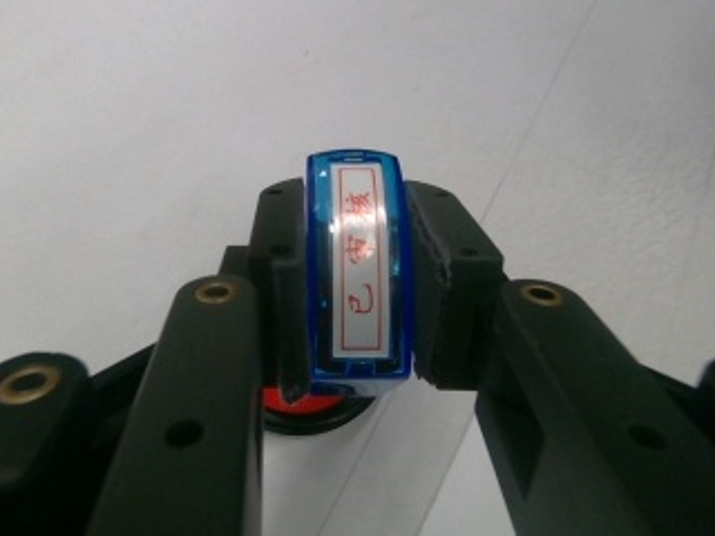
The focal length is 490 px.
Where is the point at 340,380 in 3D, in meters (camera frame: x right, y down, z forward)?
(-0.004, 0.024, 0.104)

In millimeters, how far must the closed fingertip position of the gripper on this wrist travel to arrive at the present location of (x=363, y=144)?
134

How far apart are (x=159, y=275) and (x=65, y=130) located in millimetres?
84

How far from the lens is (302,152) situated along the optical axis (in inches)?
8.72

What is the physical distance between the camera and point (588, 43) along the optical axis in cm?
29.5

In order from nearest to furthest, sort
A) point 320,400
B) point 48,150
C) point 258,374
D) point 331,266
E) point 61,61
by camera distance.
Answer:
point 258,374, point 331,266, point 320,400, point 48,150, point 61,61

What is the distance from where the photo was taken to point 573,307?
7.9 centimetres

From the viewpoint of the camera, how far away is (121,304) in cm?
17.5

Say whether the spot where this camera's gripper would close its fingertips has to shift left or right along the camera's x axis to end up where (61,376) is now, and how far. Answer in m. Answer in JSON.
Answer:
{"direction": "left", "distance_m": 0.035}

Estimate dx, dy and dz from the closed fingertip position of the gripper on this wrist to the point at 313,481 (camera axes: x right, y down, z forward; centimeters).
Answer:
(-1.1, 7.6, 5.4)

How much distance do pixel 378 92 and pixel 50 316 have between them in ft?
0.59

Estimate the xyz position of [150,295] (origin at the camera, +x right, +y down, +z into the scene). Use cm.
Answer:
(-7.9, 1.1, 17.9)

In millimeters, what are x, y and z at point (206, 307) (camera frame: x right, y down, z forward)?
(-24, 6, 74)

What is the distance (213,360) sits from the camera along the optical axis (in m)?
0.06

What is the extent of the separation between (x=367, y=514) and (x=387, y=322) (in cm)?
9.2

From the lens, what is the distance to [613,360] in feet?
0.22

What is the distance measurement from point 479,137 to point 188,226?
14.7 cm

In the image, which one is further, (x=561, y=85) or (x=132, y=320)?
(x=561, y=85)

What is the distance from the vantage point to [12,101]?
0.20 metres

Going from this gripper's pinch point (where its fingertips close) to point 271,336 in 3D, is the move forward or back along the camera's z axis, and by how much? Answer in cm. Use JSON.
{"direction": "back", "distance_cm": 1.9}

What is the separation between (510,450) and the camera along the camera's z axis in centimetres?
7.9

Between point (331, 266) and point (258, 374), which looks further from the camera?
point (331, 266)

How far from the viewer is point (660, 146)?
10.53 inches

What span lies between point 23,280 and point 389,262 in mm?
149

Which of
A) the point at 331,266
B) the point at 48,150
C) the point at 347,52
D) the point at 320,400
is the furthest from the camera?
the point at 347,52

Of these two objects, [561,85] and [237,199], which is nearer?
[237,199]

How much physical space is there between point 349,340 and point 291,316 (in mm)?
18
